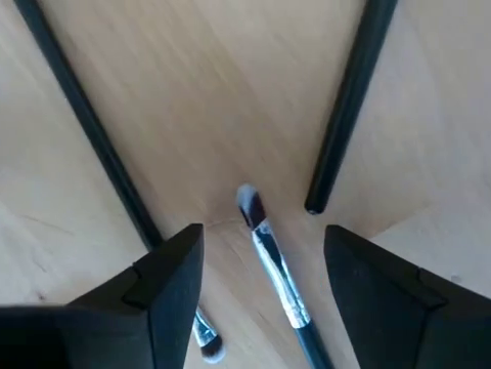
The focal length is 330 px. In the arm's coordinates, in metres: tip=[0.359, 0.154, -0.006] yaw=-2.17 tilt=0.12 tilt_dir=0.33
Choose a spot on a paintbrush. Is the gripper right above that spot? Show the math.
Paintbrush: pixel (271, 261)
Where the gripper would land: (268, 234)
Offset right in the picture: about 0.001 m
Offset up in the picture: about -0.010 m
Picture right, in the arm's axes = (cos(yaw), sin(yaw)) = (cos(-2.17), sin(-2.17)) = (-0.564, -0.826)
Picture up, in the arm's axes = (-sin(yaw), cos(yaw)) = (0.826, -0.564)
Move = offset right * picture right + offset up * picture up = 0.001 * (-0.564, -0.826) + (-0.010) * (0.826, -0.564) = (-0.009, 0.005) m
New position = tip + move = (0.359, 0.154) + (-0.009, 0.005) = (0.350, 0.159) m
Length of the move = sqrt((-0.009)^2 + 0.005^2) = 0.010 m
Lined up (within 0.02 m)? 0.010 < 0.02, so yes
